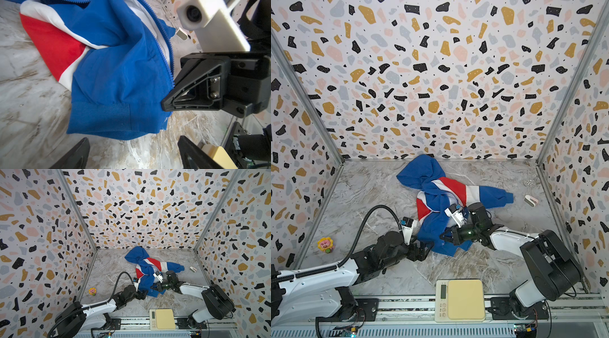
- Looking at this photo, what's the depth of the hem at pixel 102,116? (Unit: cm)
= 14.2
- For the next grasp on the hem at pixel 102,116, shift left or shift right?
= left
